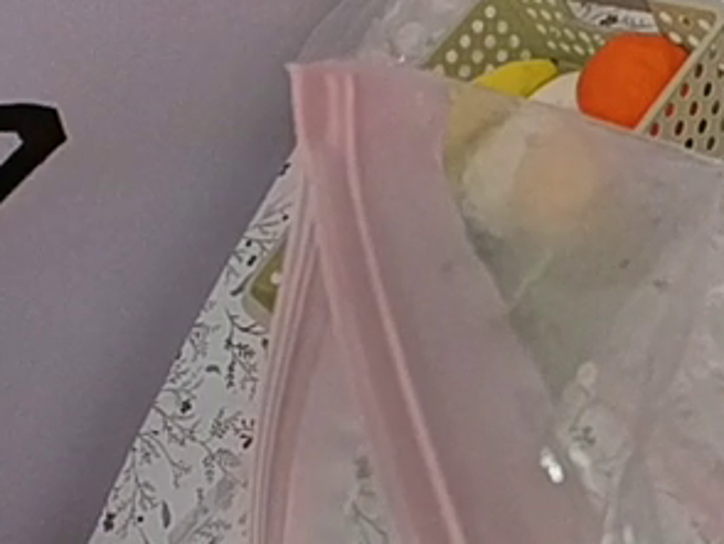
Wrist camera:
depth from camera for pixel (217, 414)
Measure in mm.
Approximately 650 millimeters.

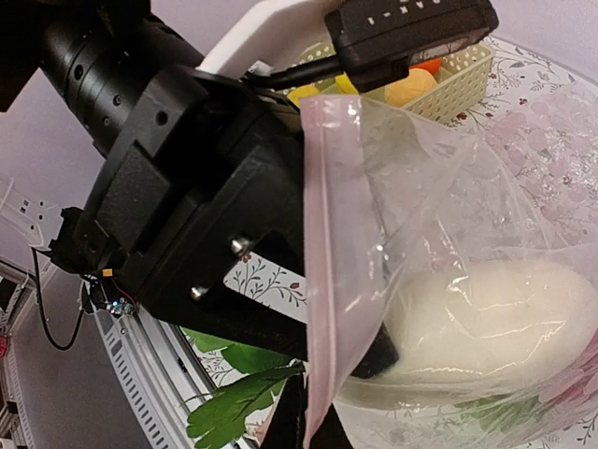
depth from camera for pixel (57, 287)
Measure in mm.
Approximately 524 millimeters.

